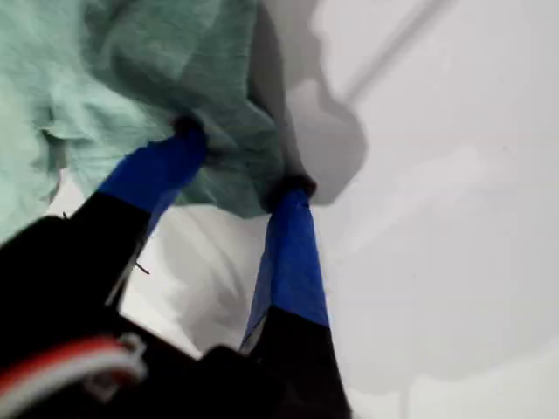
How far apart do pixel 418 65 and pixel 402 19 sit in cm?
1.5

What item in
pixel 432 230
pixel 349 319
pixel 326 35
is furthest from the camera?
pixel 349 319

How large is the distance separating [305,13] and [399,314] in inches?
5.74

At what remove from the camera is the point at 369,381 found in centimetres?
25.6

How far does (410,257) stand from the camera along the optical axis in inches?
7.21

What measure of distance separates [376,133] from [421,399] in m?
0.18

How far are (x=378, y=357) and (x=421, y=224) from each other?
0.335 ft

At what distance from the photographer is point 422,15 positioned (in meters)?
0.12

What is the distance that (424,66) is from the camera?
0.13 metres

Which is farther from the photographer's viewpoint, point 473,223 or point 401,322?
point 401,322

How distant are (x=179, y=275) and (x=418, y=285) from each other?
0.420ft

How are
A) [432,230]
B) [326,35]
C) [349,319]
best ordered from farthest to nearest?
1. [349,319]
2. [432,230]
3. [326,35]

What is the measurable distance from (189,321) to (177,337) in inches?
1.17

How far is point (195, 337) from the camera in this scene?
28.9 centimetres

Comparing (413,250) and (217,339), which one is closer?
(413,250)

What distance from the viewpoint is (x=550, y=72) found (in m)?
0.12

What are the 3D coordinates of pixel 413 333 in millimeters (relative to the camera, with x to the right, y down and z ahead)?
(69, 62, 217)

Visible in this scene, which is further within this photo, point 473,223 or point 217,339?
point 217,339

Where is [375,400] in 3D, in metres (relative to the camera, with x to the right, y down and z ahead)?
(0.061, 0.118, 0.268)

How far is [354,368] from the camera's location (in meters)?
0.25

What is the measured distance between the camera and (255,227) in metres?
0.20

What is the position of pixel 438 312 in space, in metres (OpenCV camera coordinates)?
(0.076, 0.048, 0.202)

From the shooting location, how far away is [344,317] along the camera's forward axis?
8.72 inches
